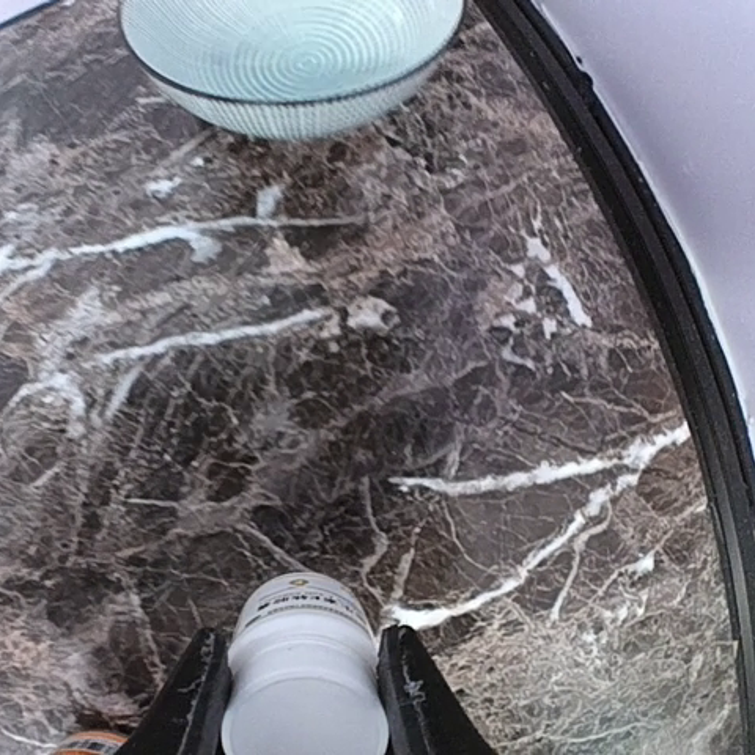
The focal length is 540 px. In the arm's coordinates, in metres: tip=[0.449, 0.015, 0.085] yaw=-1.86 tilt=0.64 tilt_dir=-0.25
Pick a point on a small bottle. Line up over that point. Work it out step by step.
Small bottle: at (302, 656)
Where the gripper would land: (305, 652)
Offset right in the picture: about 0.000 m
Offset up in the picture: about 0.003 m
Picture right, in the arm's axes = (cos(yaw), sin(yaw)) = (cos(-1.86), sin(-1.86)) = (-0.285, -0.958)
Picture up, in the arm's axes = (-sin(yaw), cos(yaw)) = (0.958, -0.285)
Move = offset right * picture right + offset up * picture up = 0.000 * (-0.285, -0.958) + 0.003 * (0.958, -0.285) = (0.003, -0.001) m
New position = tip + move = (0.449, 0.015) + (0.003, -0.001) = (0.452, 0.014) m
Distance to move = sqrt(0.003^2 + (-0.001)^2) = 0.003 m
Already lined up (within 0.02 m)? 0.003 < 0.02, so yes
